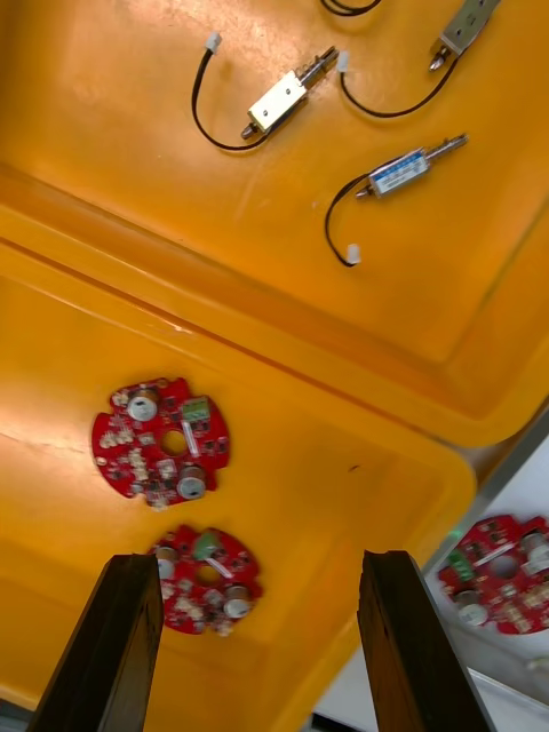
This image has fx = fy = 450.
Input: what depth is the round red circuit board at column 130, row 448 at
A rough figure will do.
Output: roughly 30 cm
Input: How wide is the round red circuit board at column 130, row 448 from the gripper's point of view? A rough figure will do.
Output: roughly 9 cm
